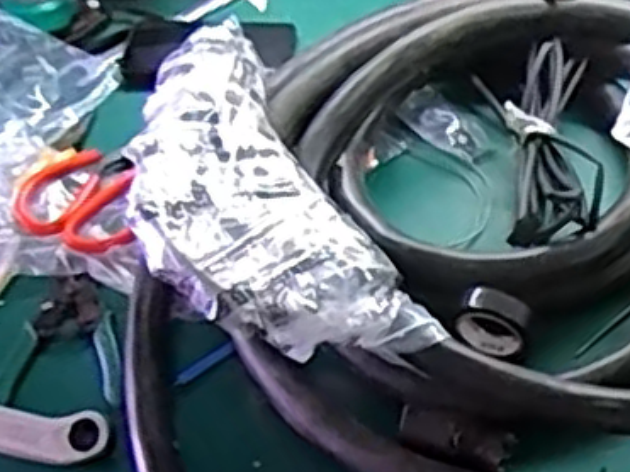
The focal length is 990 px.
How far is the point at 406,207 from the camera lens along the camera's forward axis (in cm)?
86.8

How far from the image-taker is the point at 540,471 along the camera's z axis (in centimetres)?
66.6

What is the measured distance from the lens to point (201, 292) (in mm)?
648

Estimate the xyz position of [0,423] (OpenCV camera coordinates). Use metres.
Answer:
(-0.221, 0.136, 0.750)

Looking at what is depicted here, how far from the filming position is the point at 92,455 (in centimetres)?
73.2

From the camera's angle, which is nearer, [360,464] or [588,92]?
[360,464]

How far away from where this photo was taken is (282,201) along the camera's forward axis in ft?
2.328

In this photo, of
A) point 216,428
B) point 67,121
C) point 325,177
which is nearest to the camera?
point 216,428

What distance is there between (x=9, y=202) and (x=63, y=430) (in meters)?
0.248

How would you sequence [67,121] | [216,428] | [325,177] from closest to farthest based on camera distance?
[216,428] → [325,177] → [67,121]

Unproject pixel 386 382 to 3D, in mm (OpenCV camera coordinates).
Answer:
(51, 106, 709)

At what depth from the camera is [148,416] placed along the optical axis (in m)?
0.705

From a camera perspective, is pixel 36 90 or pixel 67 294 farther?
pixel 36 90

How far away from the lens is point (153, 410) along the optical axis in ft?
2.317

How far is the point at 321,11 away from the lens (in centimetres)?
108.8

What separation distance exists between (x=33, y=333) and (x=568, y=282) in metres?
0.425

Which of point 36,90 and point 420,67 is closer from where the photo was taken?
point 420,67

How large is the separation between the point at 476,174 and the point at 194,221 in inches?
11.83

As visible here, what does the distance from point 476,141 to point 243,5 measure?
0.322 meters

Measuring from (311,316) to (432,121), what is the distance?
316mm

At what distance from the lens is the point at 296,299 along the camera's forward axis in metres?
0.658

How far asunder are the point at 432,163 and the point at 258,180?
0.742ft

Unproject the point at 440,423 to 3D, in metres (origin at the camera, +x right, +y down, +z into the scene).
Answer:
(0.087, 0.132, 0.683)
